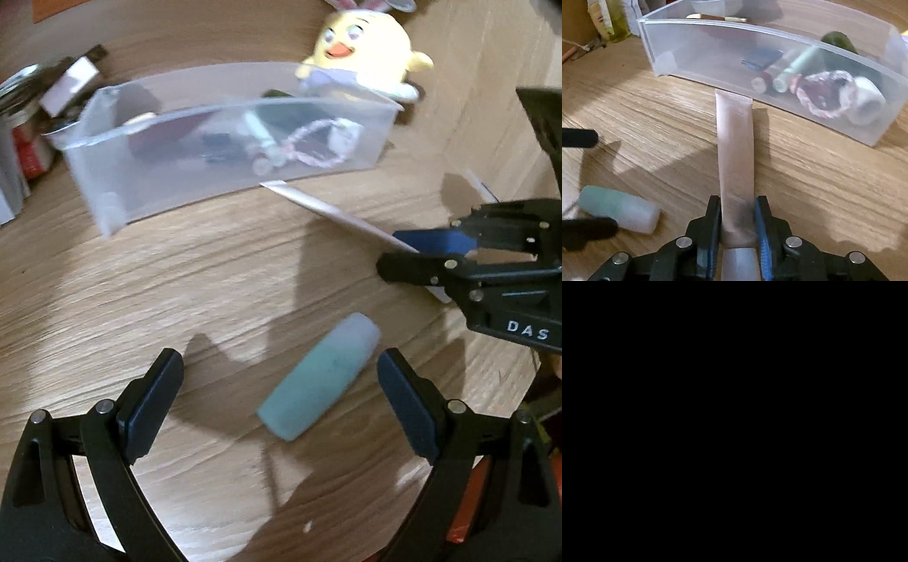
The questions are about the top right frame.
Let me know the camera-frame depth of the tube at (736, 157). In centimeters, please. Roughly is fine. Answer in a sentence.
Measured from the camera, the tube at (736, 157) is 14 centimeters away.

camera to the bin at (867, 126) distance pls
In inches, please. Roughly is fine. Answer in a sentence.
The z-distance from the camera to the bin at (867, 126) is 6 inches.

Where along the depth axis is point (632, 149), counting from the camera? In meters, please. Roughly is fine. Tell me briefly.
Looking through the camera, point (632, 149) is about 0.16 meters away.

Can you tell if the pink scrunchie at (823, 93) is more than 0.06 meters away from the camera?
yes

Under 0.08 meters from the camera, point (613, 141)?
no

